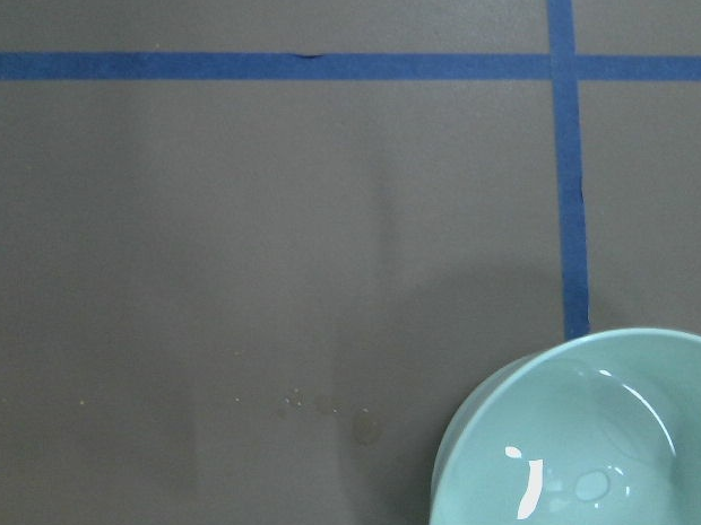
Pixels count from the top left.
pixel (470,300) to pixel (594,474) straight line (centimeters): 7.5
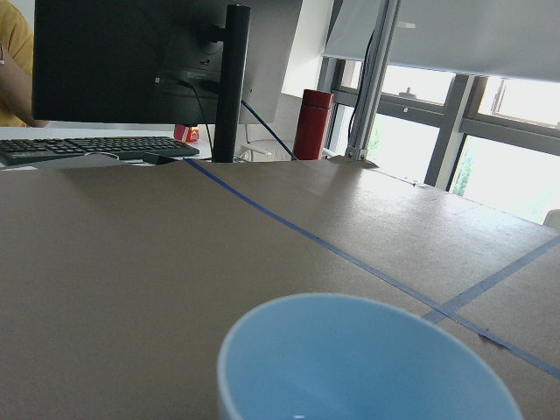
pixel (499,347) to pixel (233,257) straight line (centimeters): 21.2
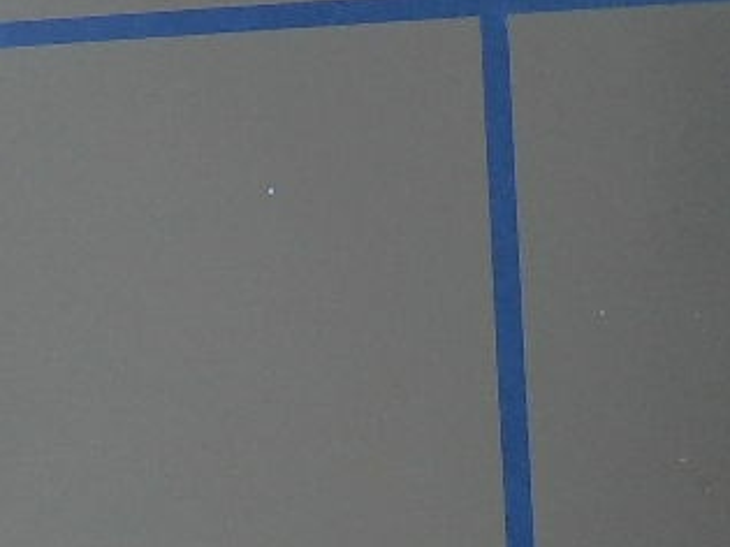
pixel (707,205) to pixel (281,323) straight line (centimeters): 16.2
